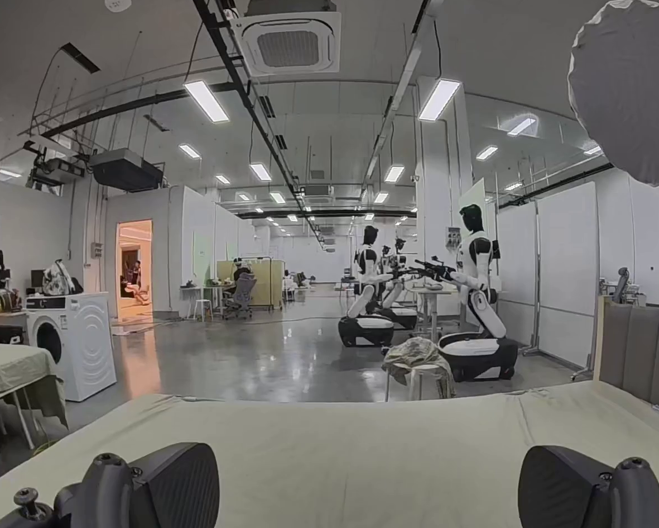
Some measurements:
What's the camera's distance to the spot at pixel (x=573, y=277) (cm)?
245.7 cm
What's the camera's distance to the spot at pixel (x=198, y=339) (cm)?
490.5 cm
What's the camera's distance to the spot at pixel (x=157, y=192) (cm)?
700.3 cm
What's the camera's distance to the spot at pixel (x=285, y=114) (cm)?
779.8 cm
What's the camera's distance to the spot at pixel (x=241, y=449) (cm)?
73.9 cm
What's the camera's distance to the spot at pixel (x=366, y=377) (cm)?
287.6 cm
